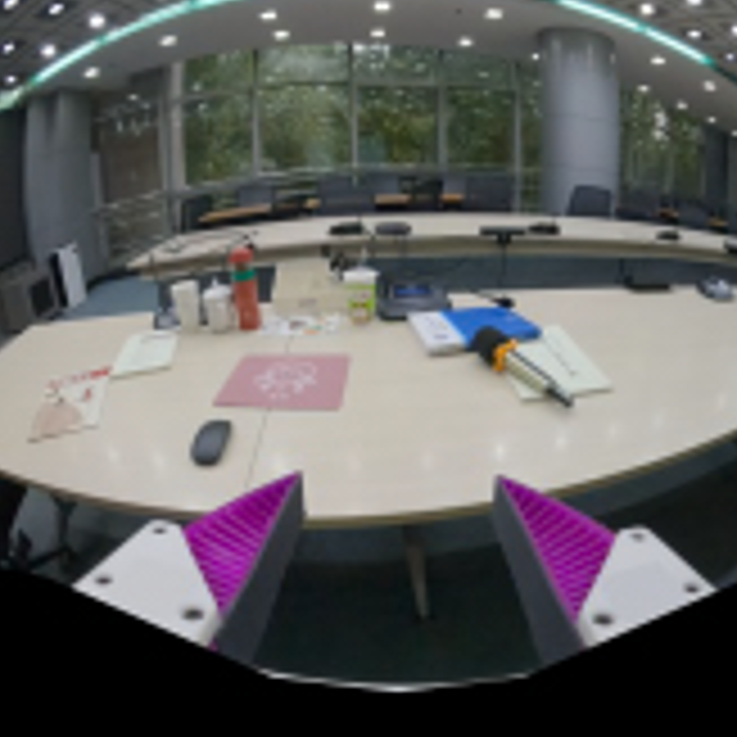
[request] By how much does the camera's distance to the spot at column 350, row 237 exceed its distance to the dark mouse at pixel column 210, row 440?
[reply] ~1.49 m
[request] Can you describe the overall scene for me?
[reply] This looks like a meeting room with long pale tables, chairs at the back and big windows looking out on green trees. The nearest table holds papers, bottles, a mouse and other small items. Two gripper fingers with purple ridged pads reach in from the bottom of the view.
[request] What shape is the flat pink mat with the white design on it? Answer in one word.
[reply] Rectangular
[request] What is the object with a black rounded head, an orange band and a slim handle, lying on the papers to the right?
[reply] It looks like a microphone.
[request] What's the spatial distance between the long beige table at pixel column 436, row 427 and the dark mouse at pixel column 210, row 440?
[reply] ~0.38 m
